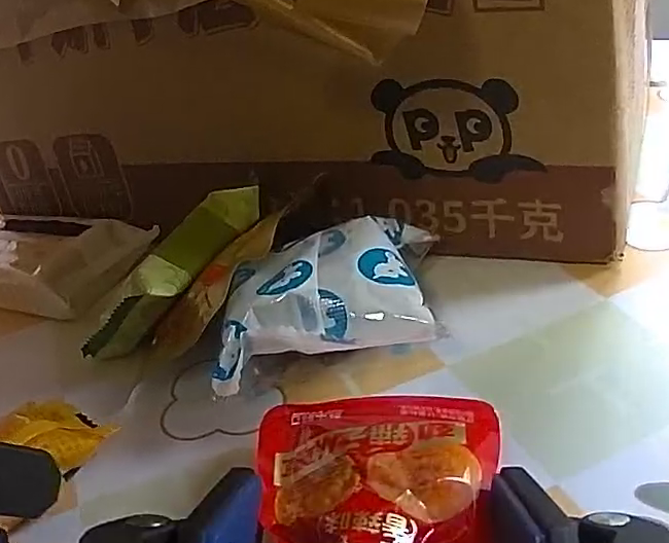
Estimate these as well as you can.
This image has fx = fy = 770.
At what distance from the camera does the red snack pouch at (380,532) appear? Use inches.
Around 5.0 in.

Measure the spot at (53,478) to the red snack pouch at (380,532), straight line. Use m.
Around 0.100 m.

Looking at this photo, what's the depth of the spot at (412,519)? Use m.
Around 0.128 m.

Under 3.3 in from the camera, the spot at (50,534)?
No.

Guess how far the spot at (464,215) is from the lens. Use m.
Around 0.252 m.

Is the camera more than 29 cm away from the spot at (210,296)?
No.

